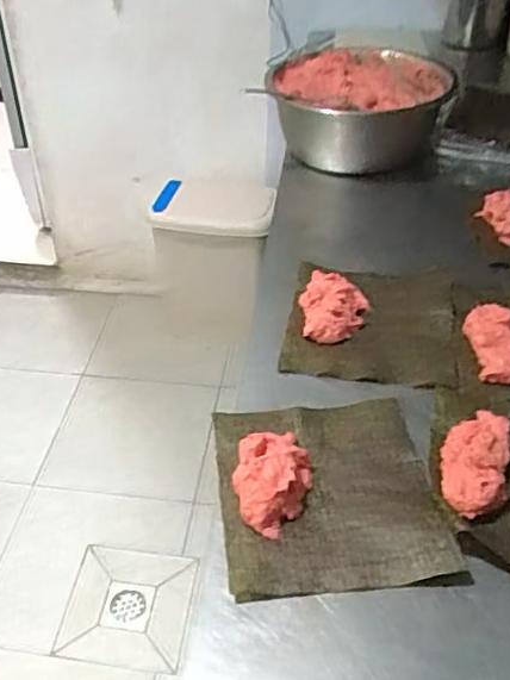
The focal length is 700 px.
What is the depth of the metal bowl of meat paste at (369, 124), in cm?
114.9
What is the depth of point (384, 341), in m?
0.787
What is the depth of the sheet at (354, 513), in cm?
61.2
